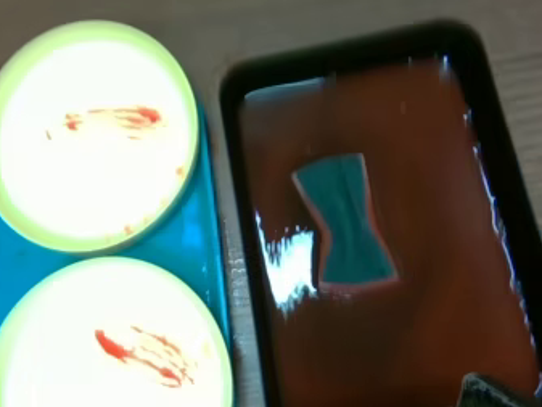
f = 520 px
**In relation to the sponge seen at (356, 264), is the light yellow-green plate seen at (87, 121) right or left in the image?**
left

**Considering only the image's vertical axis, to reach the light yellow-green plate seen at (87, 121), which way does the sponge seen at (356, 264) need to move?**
up

